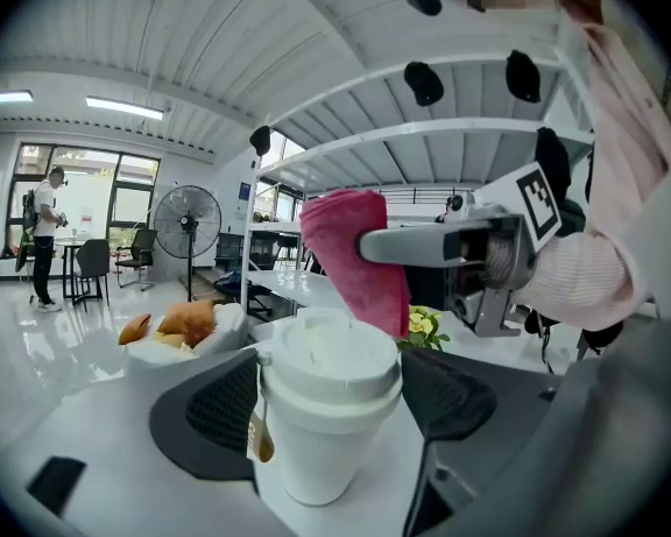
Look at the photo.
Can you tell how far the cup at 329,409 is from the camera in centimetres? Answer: 6.0 cm
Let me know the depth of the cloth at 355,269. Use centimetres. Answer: 13.9 cm
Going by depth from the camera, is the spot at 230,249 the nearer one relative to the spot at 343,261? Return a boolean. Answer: false
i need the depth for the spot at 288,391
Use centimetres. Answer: 6.6 cm
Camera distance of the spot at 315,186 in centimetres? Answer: 136.2 cm
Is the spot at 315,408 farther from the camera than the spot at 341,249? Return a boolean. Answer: false
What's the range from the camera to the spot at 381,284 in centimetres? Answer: 14.0 cm
